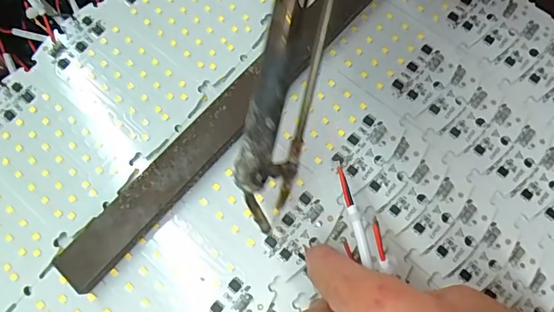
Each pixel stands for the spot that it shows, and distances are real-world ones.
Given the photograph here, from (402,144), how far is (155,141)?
12.3cm

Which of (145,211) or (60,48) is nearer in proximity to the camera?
(145,211)

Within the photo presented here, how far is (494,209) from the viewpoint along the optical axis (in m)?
0.219

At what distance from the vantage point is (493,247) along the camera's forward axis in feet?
0.709

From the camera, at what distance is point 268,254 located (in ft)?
0.704

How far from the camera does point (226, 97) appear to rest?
0.224m

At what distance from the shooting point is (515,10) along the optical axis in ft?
0.779

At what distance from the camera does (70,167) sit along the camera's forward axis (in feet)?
0.756

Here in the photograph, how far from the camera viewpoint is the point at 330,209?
0.217 meters

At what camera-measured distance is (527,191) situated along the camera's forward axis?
221 millimetres

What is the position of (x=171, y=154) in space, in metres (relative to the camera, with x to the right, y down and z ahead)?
(-0.050, -0.001, 0.219)

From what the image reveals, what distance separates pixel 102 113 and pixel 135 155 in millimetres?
29

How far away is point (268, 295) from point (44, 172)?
0.125 meters

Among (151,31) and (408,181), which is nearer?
(408,181)

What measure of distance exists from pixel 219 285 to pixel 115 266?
49 millimetres

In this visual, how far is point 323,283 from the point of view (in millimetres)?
174

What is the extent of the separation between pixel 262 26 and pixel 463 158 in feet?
0.409

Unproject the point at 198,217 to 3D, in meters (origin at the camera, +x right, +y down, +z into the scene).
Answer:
(-0.037, 0.029, 0.221)

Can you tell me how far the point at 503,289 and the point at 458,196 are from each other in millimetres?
46

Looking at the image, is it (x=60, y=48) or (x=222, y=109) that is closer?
(x=222, y=109)

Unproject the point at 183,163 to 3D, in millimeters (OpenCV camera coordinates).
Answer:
(-44, 3, 217)
